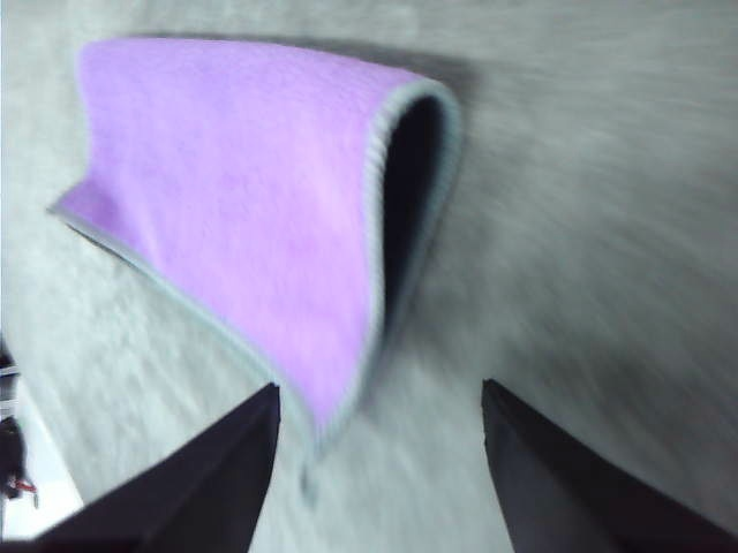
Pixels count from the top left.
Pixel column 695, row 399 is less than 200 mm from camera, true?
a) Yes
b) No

a)

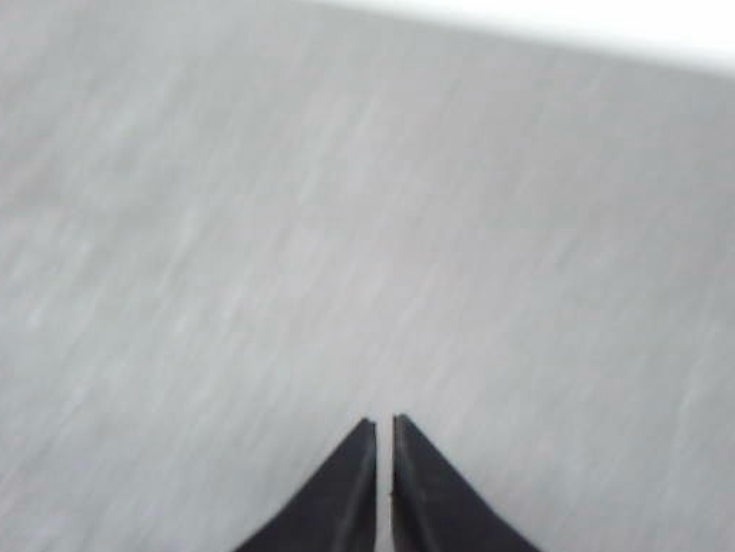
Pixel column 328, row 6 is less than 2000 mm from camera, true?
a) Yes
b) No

a)

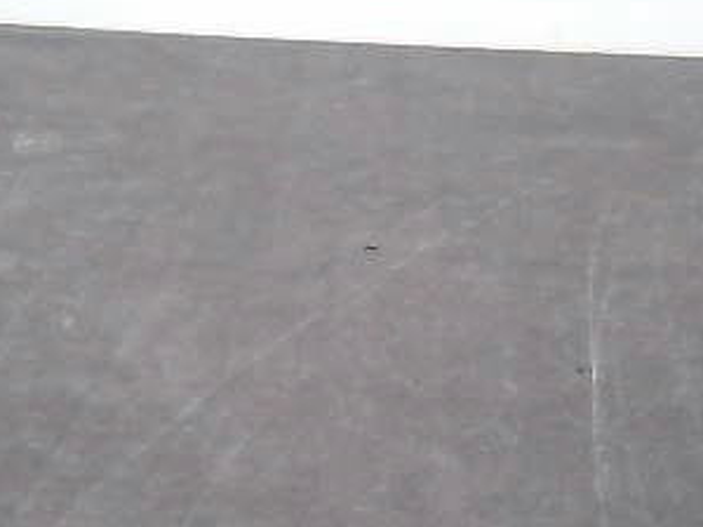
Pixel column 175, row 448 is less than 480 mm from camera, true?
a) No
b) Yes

b)

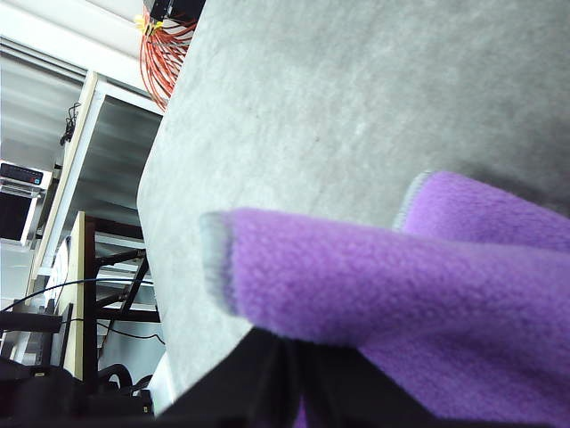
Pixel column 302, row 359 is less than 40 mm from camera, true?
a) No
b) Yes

a)

